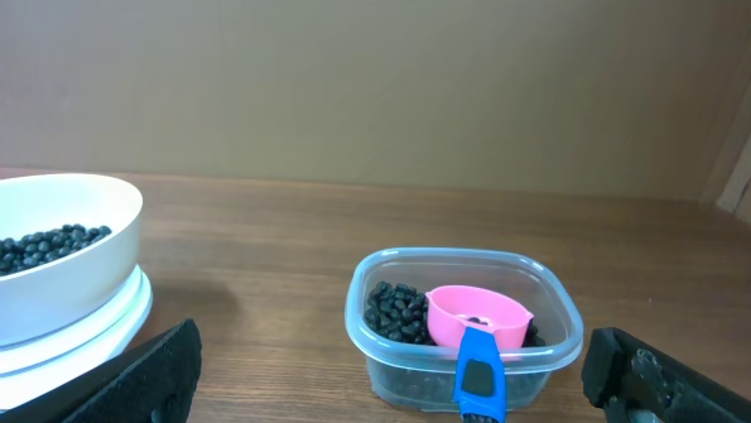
**Question:** Which is closer to the gripper's jaws: the bowl seen at x=52, y=293, or the pink scoop seen at x=458, y=302? Answer in a sentence.
**Answer:** Looking at the bowl seen at x=52, y=293 and the pink scoop seen at x=458, y=302, the one closer to the robot's fingers is the pink scoop.

**Question:** hmm, the scale seen at x=43, y=361... left of my hand or right? Answer in a sentence.
**Answer:** To bring the tool in line with the scale seen at x=43, y=361, nudge it left.

